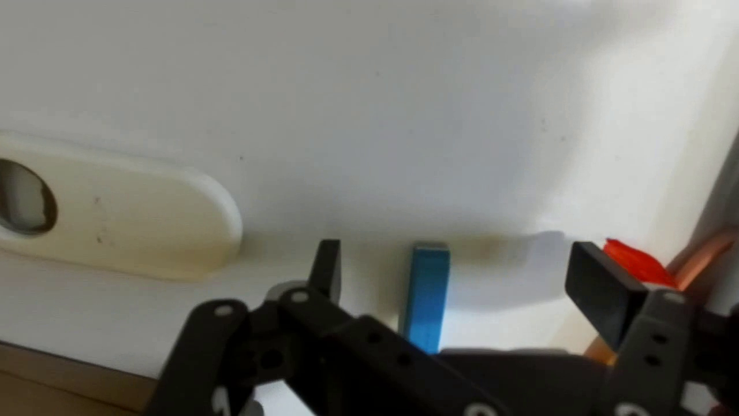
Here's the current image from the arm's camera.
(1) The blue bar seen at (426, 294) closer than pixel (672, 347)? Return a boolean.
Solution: False
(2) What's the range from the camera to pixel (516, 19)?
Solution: Approximately 134 mm.
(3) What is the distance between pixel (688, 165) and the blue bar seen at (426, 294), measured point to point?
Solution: Approximately 106 mm.
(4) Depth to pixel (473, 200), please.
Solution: Approximately 159 mm.
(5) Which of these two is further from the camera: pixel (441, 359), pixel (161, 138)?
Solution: Pixel (161, 138).
